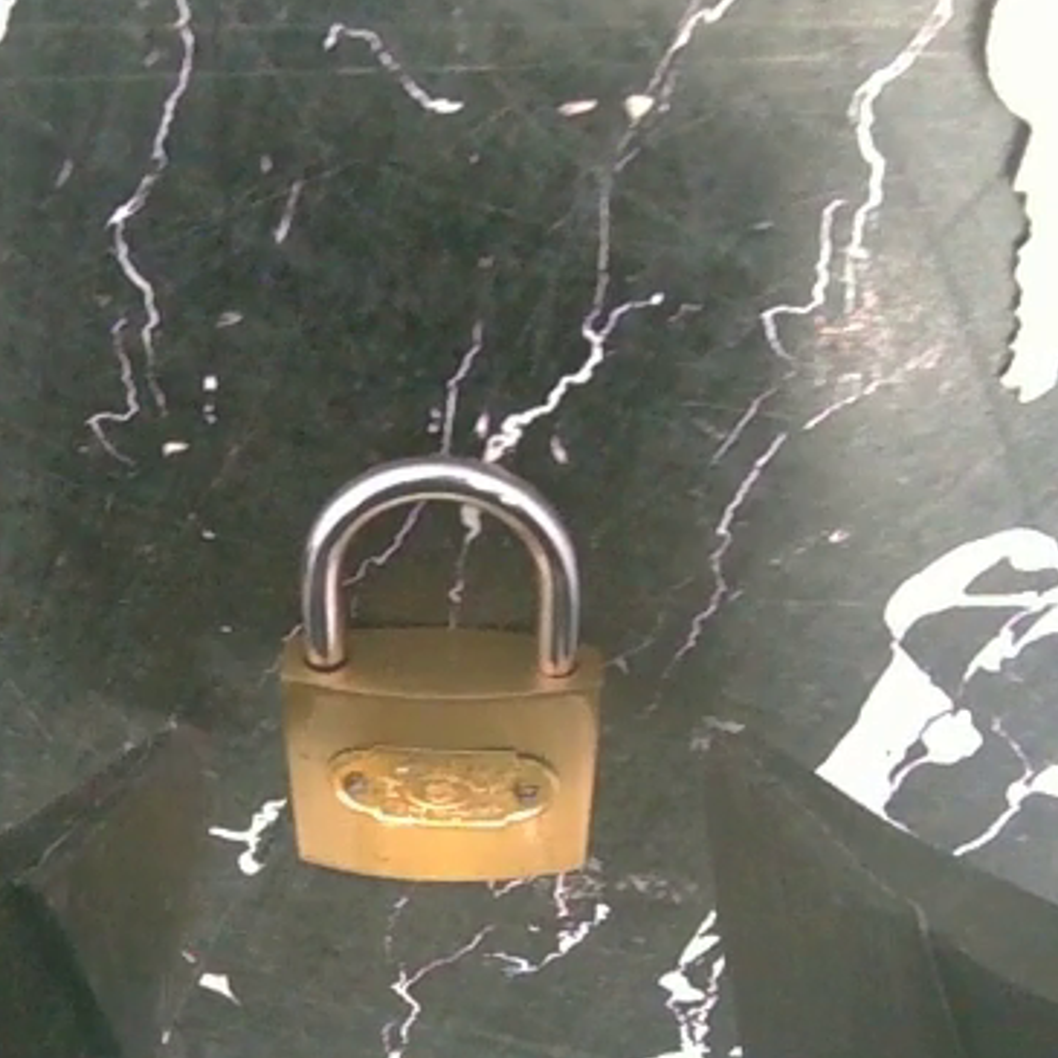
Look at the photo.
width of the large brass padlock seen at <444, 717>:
37 mm
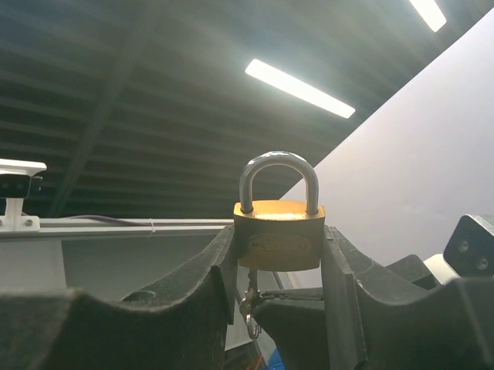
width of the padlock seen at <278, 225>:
37 mm
